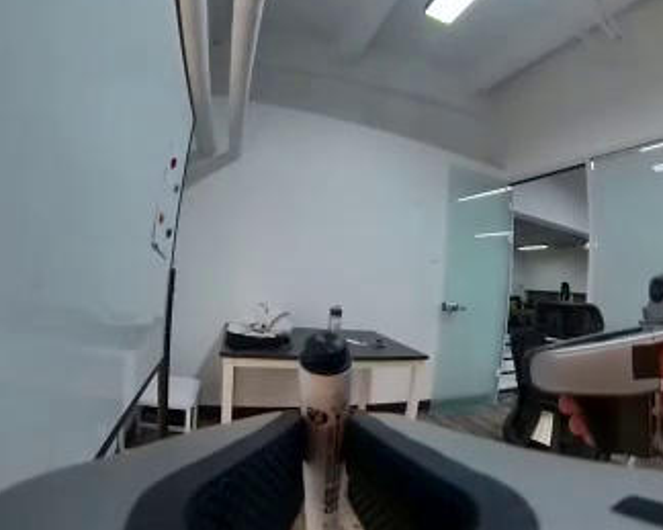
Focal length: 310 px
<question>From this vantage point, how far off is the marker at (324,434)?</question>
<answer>~0.10 m</answer>
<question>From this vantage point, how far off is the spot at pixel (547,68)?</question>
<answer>~2.46 m</answer>
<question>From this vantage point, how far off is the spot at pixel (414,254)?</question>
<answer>~2.67 m</answer>
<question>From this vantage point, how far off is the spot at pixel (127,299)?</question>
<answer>~0.57 m</answer>
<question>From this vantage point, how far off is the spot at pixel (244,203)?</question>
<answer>~2.21 m</answer>
